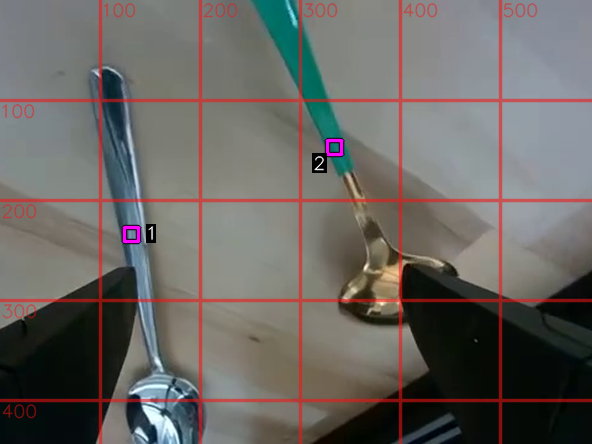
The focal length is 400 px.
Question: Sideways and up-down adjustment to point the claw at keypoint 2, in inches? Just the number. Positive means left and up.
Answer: -0.7, 1.3

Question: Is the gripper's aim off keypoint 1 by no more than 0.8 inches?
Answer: No

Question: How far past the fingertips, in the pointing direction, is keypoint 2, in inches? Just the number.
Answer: 1.0

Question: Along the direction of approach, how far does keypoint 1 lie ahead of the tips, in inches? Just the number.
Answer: 1.5

